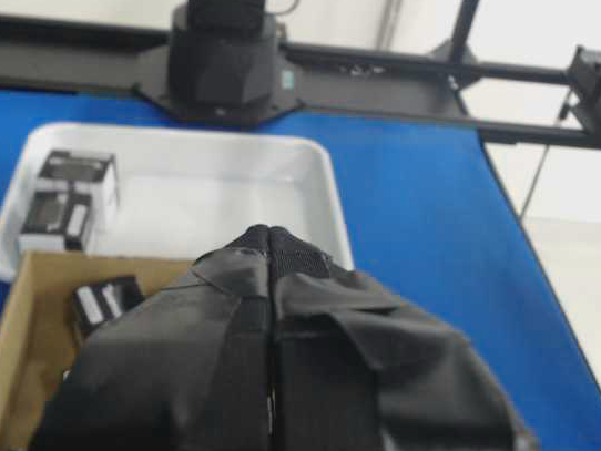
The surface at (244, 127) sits 75.5 centimeters from the camera.
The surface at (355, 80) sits 90.0 centimeters from the camera.
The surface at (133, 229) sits 62.0 centimeters from the camera.
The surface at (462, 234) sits 68.0 centimeters from the camera.
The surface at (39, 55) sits 81.8 centimeters from the camera.
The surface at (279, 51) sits 91.3 centimeters from the camera.
